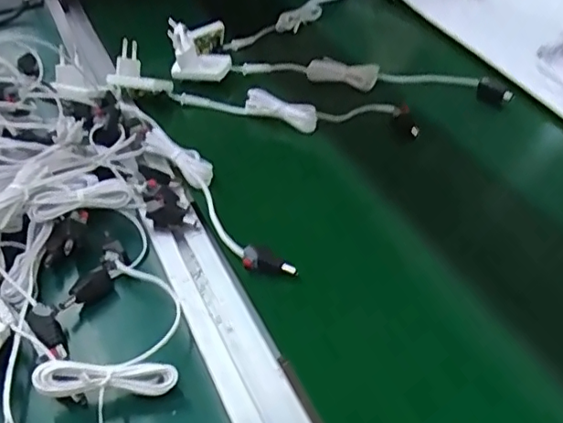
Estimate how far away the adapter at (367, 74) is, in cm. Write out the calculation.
Opposite edges: (173, 66), (511, 92)
True size ≈ 36.4 cm
Size in the image = √((511 - 173)² + (92 - 66)²) = 339 px
Focal length ≈ 570 px
Depth = focal length × true size / size in the image = 570 × 36.4 / 339 = 61.2 cm
